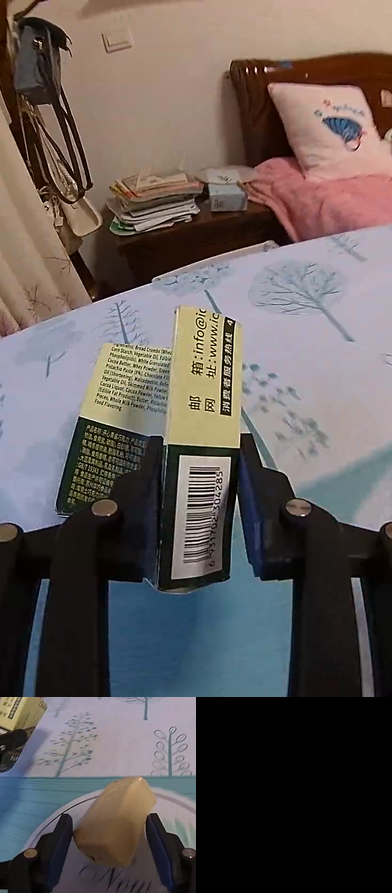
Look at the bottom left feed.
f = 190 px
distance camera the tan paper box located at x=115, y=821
approximately 103 mm
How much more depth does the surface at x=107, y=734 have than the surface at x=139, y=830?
approximately 106 mm
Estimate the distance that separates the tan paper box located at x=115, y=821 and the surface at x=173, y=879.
approximately 47 mm
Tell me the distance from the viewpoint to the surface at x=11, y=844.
approximately 181 mm
